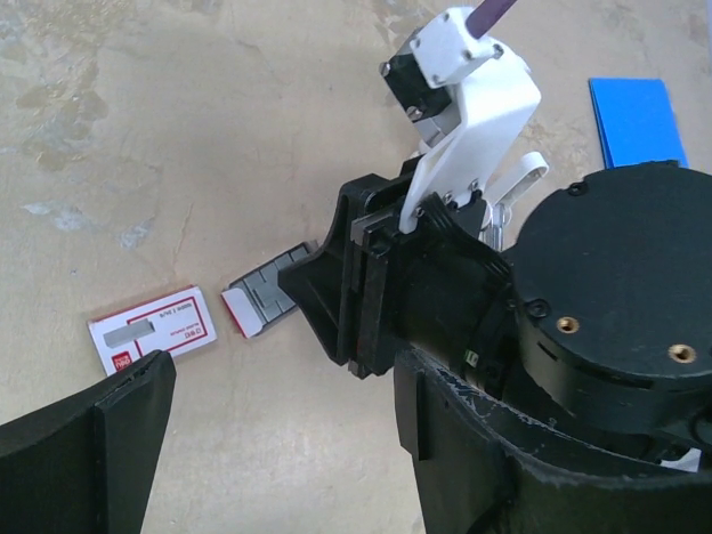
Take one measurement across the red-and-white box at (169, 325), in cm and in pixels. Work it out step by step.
Actual size ≈ 6.8 cm
Edges: (97, 350), (208, 312)
Apparent size = √((208 - 97)² + (350 - 312)²) = 117 px
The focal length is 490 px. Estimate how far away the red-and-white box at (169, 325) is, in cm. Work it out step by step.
Distance = focal length · actual size / apparent size = 490 · 6.8 / 117 = 28.5 cm
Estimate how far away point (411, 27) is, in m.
0.43
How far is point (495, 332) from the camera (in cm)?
18.5
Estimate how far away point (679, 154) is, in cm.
60.6
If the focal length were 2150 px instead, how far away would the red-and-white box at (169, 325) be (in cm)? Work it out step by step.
Distance = focal length · actual size / apparent size = 2150 · 6.8 / 117 = 125.0 cm
